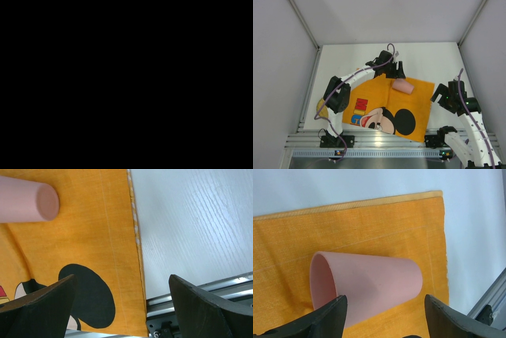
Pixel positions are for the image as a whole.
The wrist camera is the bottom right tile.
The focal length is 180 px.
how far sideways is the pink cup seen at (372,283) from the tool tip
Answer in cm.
Centering the tool tip on the pink cup seen at (372,283) calls for a sideways translation of 1.3 centimeters left.
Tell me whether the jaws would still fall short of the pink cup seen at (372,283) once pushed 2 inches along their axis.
No
